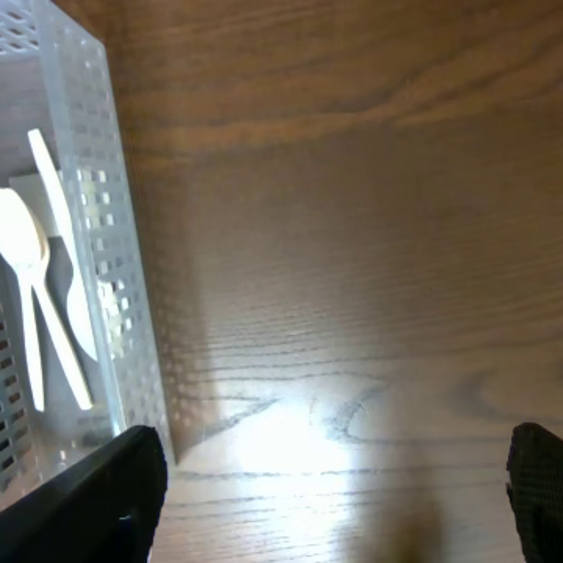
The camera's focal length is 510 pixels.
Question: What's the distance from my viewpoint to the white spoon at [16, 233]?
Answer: 344 mm

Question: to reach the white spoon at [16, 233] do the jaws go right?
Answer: No

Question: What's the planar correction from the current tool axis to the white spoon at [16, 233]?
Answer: Left by 213 mm and down by 43 mm

